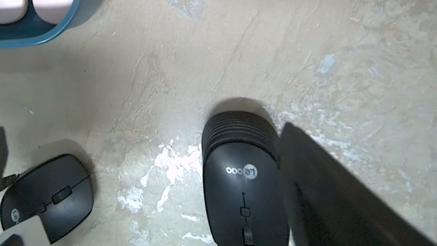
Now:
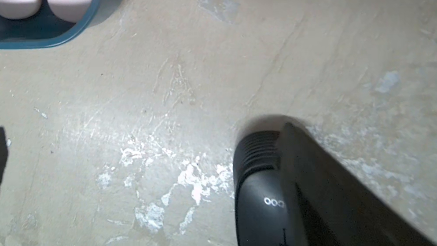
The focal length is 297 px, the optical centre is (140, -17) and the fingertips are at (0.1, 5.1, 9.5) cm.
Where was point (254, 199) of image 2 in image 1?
[217, 170]
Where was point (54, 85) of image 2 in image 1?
[40, 83]
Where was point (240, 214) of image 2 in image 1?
[207, 186]
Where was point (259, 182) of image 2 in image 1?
[222, 154]
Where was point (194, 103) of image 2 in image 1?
[168, 92]
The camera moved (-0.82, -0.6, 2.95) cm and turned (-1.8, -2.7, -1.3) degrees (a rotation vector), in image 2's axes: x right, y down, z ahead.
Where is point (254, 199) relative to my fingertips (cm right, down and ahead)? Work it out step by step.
In image 1: (217, 170)
Lens distortion: small
Without the rotation = (217, 170) rotated by (1.8, 2.7, 1.3) degrees = (226, 161)
Disparity in y = 161 − 199 = -38 px
Pixels from centre = 161 − (-17) = 178 px
Depth = (focal length × move down − pixels from centre × move ahead) / disparity = (297 × (-0.6) − 178 × 2.95) / (-38) = (-178.2 − 525.1) / (-38) = -703.3 / (-38) = 18.5 cm
Right of the camera ≈ 7.1 cm
Down from the camera ≈ 12.5 cm
From the fingertips = (right, down, depth) − fingertips = (7.1, 12.5, 18.5) − (0.1, 5.1, 9.5) = (7.0, 7.4, 9.0) cm
Between the fingers? no
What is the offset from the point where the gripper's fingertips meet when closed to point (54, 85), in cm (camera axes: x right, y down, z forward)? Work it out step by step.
In image 1: (40, 83)
Lens distortion: small
Without the rotation = (40, 83) rotated by (1.8, 2.7, 1.3) degrees = (54, 69)
Disparity in y = 69 − 85 = -16 px
Pixels from centre = 69 − (-17) = 86 px
Depth = (focal length × move down − pixels from centre × move ahead) / disparity = (297 × (-0.6) − 86 × 2.95) / (-16) = (-178.2 − 253.7) / (-16) = -431.9 / (-16) = 27.0 cm
Right of the camera ≈ -7.9 cm
Down from the camera ≈ 8.6 cm
From the fingertips = (right, down, depth) − fingertips = (-7.9, 8.6, 27.0) − (0.1, 5.1, 9.5) = (-8.0, 3.5, 17.5) cm
Between the fingers? no
